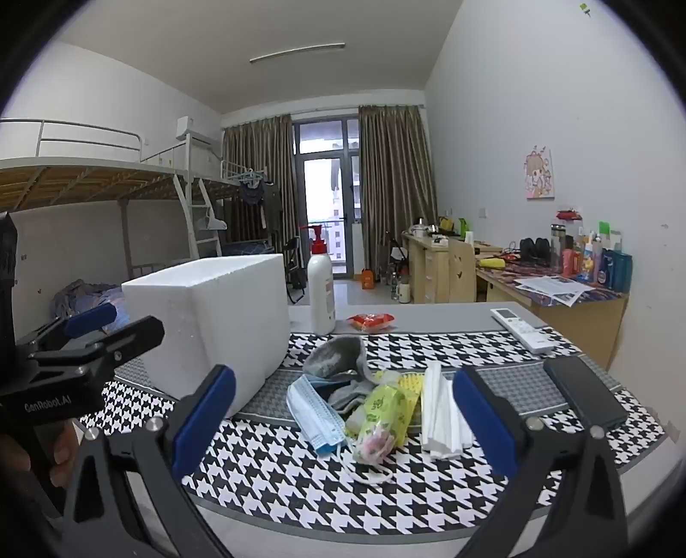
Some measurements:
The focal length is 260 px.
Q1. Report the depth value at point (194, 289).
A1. 21.7 centimeters

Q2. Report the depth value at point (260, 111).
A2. 346.0 centimeters

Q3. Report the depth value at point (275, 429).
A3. 24.9 centimeters

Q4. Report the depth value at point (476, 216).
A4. 218.4 centimeters

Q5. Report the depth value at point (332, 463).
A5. 20.4 centimeters

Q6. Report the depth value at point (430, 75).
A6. 262.7 centimeters

